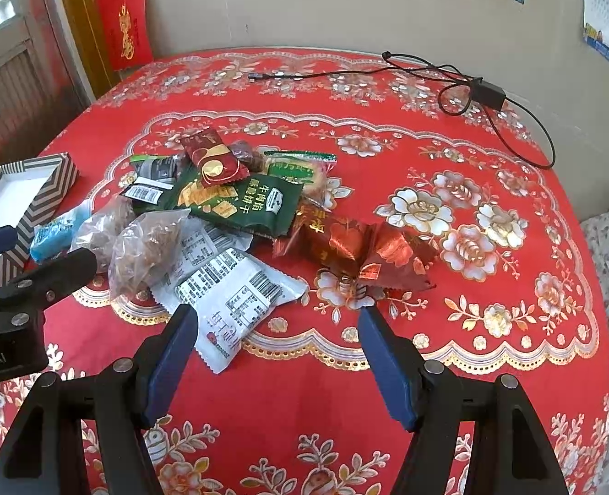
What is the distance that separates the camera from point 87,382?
0.061m

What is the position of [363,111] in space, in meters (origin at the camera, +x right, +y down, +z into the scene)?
(0.079, -0.175, 0.330)

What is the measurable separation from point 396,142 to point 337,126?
0.070 metres

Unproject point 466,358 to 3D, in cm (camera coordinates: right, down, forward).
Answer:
(11.5, 7.7, 16.2)

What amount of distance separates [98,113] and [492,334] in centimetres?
61.5

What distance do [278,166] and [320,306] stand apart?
0.118 metres

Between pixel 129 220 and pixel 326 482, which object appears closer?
pixel 326 482

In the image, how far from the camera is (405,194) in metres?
0.246

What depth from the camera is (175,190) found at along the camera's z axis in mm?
189

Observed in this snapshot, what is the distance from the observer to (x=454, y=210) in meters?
0.237

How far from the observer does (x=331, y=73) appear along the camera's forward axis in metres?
0.401

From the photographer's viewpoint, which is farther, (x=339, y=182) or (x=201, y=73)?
(x=201, y=73)

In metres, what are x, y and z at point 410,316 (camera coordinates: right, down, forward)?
(0.073, 0.047, 0.181)

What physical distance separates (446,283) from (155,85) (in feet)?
1.764

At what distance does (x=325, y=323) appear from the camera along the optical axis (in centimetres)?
17.8

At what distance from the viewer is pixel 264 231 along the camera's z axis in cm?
18.1

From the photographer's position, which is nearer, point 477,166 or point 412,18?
point 477,166

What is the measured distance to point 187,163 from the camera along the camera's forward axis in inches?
8.02

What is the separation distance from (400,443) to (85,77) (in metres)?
0.908

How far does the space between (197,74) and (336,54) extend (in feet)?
0.916

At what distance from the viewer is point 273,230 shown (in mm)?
180

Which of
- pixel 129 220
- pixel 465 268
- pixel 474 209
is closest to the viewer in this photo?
pixel 129 220

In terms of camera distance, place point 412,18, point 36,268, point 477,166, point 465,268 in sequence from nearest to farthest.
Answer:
point 36,268, point 465,268, point 477,166, point 412,18
